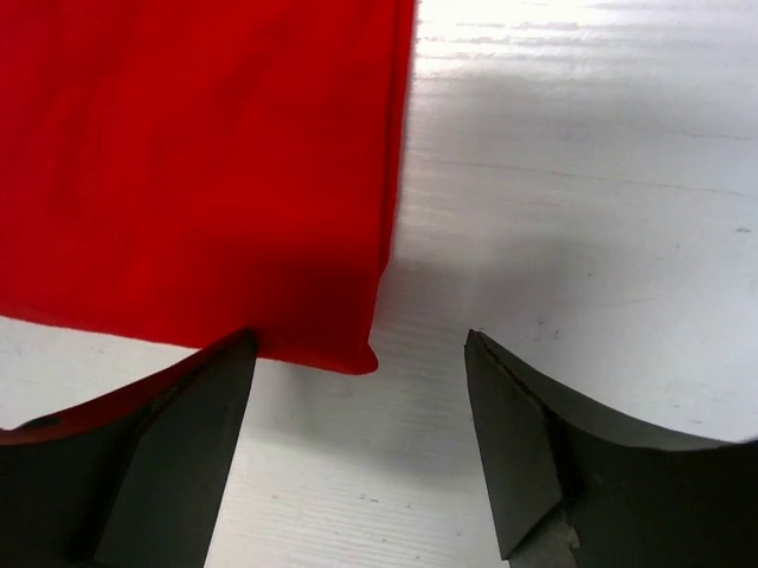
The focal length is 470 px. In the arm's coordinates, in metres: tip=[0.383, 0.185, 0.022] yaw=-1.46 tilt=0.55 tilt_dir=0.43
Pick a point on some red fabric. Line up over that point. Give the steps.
Red fabric: pixel (201, 148)
Going straight down, the gripper lands at: (363, 335)
Gap right in the picture ≈ -0.048 m
Gap up in the picture ≈ 0.059 m
Picture right, in the arm's axes = (cos(yaw), sin(yaw)) = (cos(-1.46), sin(-1.46)) = (0.111, -0.994)
Picture up, in the arm's axes = (-sin(yaw), cos(yaw)) = (0.994, 0.111)
Move = gap right × picture right + gap up × picture up = -0.048 × (0.111, -0.994) + 0.059 × (0.994, 0.111) = (0.053, 0.054) m
New position = tip + move = (0.383, 0.185) + (0.053, 0.054) = (0.436, 0.239) m
Distance to move = √(0.053² + 0.054²) = 0.076 m
Lined up already (within 0.02 m)? 0.076 ≥ 0.02, so no
